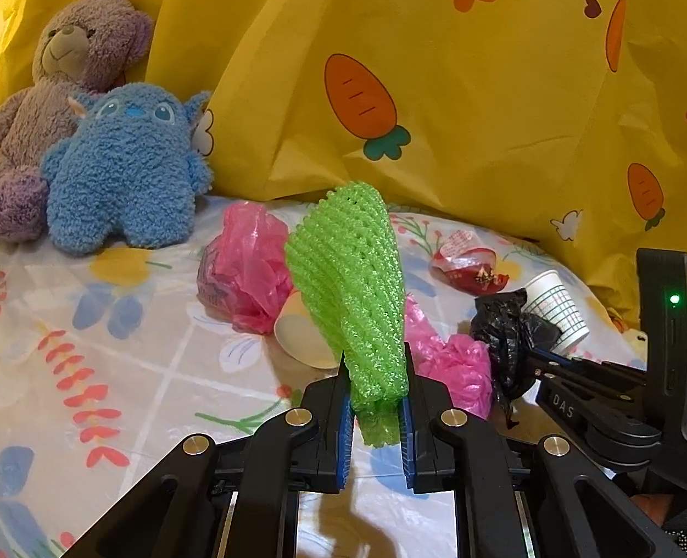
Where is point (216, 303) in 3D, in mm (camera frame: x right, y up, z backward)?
(-97, -19, -242)

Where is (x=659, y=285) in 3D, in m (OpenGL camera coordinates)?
(0.133, -0.004, -0.095)

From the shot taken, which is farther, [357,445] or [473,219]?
[473,219]

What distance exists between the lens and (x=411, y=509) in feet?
0.517

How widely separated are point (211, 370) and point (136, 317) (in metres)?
0.079

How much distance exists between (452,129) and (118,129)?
39.6cm

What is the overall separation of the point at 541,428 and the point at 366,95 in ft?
1.390

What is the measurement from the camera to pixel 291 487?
6.1 cm

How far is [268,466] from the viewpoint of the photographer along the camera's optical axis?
6.1 cm

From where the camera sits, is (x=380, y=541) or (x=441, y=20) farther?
(x=441, y=20)

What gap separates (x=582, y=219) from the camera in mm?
417

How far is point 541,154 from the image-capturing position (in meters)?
0.349

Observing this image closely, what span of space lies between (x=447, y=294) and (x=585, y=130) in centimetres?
28.0

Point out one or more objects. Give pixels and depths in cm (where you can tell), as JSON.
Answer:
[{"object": "floral tabletop", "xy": [106, 318], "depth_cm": 21.2}, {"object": "green foam net", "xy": [351, 280]}]

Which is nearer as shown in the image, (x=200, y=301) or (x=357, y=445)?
(x=357, y=445)

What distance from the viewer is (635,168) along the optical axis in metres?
0.410

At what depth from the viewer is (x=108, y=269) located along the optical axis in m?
0.249

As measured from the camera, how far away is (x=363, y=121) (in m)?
0.413
